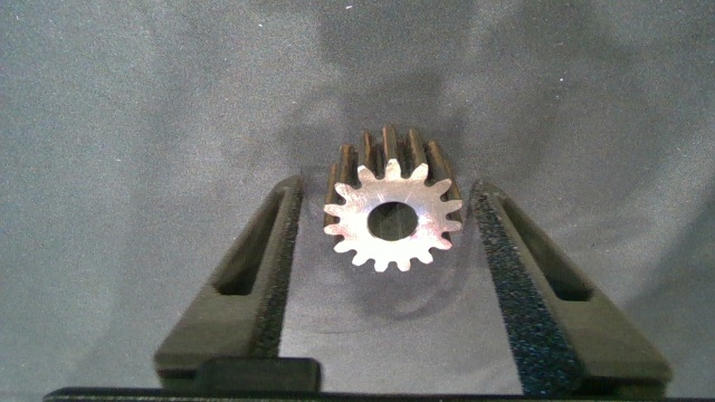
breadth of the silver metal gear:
3.9 centimeters
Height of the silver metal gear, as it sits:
2.5 centimeters
